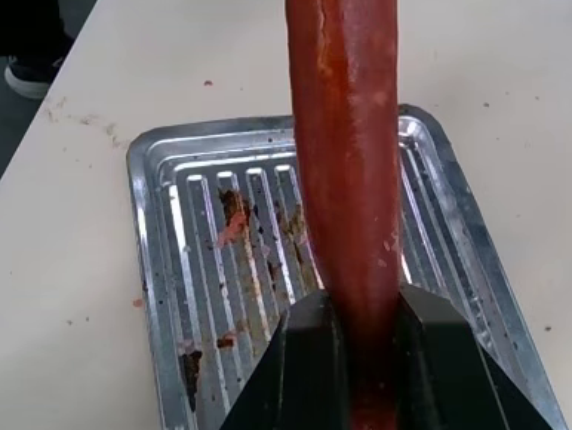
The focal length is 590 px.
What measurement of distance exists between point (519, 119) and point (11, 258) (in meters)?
0.250

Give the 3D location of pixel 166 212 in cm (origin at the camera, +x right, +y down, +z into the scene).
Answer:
(-4.7, -0.1, 23.6)

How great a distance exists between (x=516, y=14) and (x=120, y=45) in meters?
0.229

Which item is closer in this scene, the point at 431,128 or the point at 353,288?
the point at 353,288

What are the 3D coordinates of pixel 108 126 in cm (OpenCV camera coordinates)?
(-7.8, -3.9, 26.9)

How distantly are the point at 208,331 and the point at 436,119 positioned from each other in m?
0.165

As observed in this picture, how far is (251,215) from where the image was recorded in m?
0.239

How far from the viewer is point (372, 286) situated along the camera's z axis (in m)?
0.088

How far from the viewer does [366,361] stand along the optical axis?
0.292 ft

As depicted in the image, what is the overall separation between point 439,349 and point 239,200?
6.97 inches

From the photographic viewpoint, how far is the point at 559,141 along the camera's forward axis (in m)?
0.298

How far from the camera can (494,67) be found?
326 mm

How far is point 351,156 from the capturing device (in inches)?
3.38

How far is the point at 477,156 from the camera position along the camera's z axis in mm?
291

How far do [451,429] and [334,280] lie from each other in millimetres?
33

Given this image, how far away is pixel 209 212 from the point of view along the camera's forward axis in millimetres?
238

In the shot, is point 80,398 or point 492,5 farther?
point 492,5

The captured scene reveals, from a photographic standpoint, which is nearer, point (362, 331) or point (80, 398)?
point (362, 331)

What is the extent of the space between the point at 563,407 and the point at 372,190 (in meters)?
0.191

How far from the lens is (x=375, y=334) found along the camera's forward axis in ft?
0.290

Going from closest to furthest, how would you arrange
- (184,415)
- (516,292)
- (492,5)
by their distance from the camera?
(184,415) < (516,292) < (492,5)

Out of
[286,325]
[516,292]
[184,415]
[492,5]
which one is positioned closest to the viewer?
[286,325]

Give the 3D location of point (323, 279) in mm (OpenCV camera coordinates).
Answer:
(6, 10, 92)
